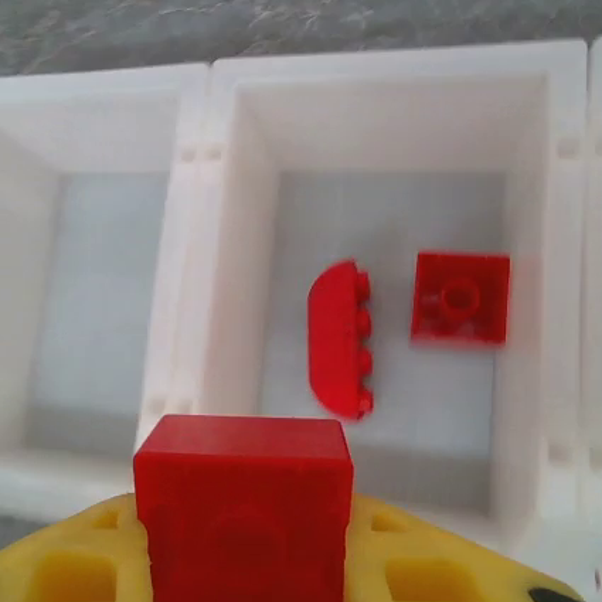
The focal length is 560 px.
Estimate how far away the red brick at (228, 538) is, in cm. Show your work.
Actual span ≈ 2.7 cm
Opposite edges: (148, 538), (344, 538)
Span in pixels = 344 − 148 = 196 px
Distance = focal length × actual span ÷ span in pixels = 560 × 2.7 ÷ 196 = 7.7 cm
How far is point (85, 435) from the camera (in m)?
0.274
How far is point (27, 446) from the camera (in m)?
0.281
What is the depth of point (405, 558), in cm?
7.0
